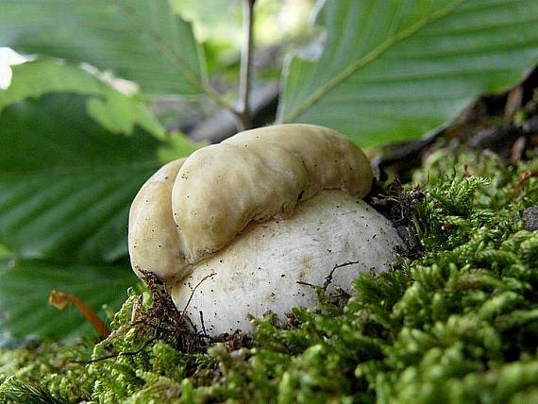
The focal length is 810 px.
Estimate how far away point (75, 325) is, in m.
0.306
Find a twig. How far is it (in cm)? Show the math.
Pixel: (117, 354)
Endpoints: (72, 362), (156, 339)
Size in pixels = √((156 − 72)² + (362 − 339)²) = 87 px
Real size ≈ 2.4 cm
Depth = focal length × real size / size in pixels = 810 × 2.4 / 87 = 22.3 cm
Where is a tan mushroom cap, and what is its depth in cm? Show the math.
Pixel: (237, 191)
Endpoints: (129, 238), (350, 142)
Size in pixels = √((350 − 129)² + (238 − 142)²) = 241 px
Real size ≈ 7.0 cm
Depth = focal length × real size / size in pixels = 810 × 7.0 / 241 = 23.5 cm
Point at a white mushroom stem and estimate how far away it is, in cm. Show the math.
Pixel: (287, 261)
Endpoints: (179, 309), (387, 220)
Size in pixels = √((387 − 179)² + (309 − 220)²) = 226 px
Real size ≈ 6.6 cm
Depth = focal length × real size / size in pixels = 810 × 6.6 / 226 = 23.7 cm
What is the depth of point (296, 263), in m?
0.232
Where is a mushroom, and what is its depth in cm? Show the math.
Pixel: (259, 225)
Endpoints: (130, 253), (366, 204)
Size in pixels = √((366 − 130)² + (253 − 204)²) = 241 px
Real size ≈ 7.1 cm
Depth = focal length × real size / size in pixels = 810 × 7.1 / 241 = 23.9 cm
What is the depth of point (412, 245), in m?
0.237
